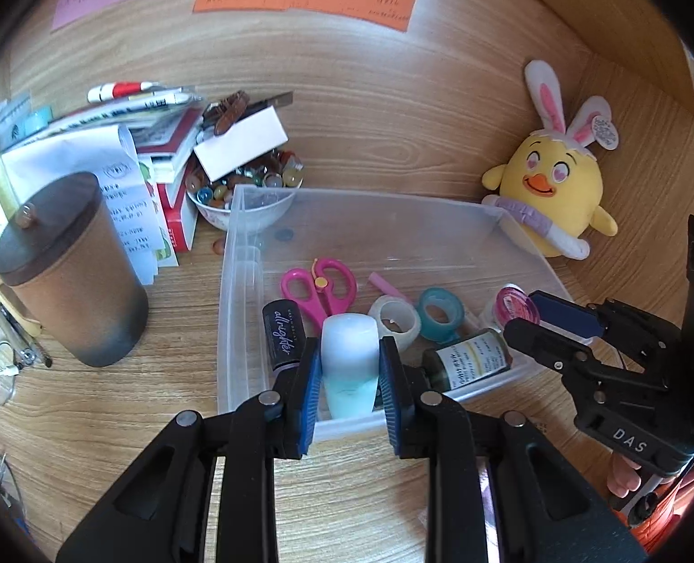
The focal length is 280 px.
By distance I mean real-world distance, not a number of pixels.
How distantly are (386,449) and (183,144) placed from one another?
257 mm

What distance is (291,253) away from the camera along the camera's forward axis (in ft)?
0.79

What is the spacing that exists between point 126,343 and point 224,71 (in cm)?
25.0

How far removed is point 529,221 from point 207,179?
1.115 ft

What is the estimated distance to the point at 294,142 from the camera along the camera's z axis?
0.879 feet

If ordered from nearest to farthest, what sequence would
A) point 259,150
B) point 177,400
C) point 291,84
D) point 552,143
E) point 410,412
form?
point 410,412 → point 177,400 → point 259,150 → point 291,84 → point 552,143

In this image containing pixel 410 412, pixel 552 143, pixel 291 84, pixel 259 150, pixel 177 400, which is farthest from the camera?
pixel 552 143

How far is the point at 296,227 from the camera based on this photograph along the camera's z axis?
220mm

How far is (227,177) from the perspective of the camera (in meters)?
0.21

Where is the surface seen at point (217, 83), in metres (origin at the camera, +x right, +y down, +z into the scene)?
(-0.126, -0.189, 0.193)

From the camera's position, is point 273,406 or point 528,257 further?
point 528,257

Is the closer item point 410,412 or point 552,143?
point 410,412

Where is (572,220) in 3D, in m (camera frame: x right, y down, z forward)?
(0.279, -0.075, 0.252)

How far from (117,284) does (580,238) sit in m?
0.49

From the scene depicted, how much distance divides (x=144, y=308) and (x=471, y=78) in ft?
1.35

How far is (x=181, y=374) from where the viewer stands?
0.525 feet

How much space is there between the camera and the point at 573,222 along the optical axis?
253 millimetres

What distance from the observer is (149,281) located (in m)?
0.20

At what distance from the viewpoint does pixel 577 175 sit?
0.761ft

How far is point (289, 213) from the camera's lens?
0.682 feet

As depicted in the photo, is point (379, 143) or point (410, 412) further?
point (379, 143)

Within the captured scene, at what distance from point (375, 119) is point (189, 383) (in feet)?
1.02

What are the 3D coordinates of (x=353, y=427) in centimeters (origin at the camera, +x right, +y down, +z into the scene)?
(0.2, 5.7, 9.8)
